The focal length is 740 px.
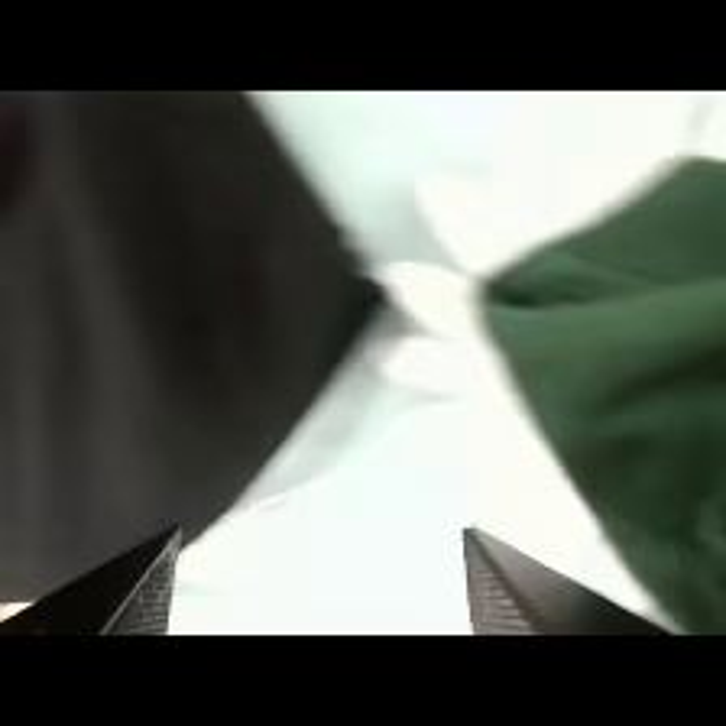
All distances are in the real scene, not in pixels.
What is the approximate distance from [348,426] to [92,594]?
3.49 inches

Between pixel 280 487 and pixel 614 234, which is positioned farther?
pixel 280 487

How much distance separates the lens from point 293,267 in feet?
0.635

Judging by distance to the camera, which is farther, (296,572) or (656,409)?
(296,572)

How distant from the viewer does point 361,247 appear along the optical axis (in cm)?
18.2

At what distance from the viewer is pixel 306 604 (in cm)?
25.8

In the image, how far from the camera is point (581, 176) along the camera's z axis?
5.98 inches

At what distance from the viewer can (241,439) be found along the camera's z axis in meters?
0.232

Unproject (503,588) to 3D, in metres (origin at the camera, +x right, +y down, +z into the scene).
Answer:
(0.042, 0.041, 0.165)

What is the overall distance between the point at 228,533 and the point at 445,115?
15.7 centimetres

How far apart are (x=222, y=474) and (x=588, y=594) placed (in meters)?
0.128

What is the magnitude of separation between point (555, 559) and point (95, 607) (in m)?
0.122

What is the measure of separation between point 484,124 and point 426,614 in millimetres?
147

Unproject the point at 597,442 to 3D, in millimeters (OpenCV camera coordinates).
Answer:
(65, 9, 172)

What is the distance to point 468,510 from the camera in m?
0.206

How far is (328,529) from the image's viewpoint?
235mm

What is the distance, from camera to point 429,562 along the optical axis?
22.2 cm

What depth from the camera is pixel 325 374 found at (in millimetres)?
205

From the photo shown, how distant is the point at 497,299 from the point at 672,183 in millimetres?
43

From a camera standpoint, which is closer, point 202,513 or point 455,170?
point 455,170

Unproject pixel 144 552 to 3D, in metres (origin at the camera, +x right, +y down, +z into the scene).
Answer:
(-0.040, 0.035, 0.174)
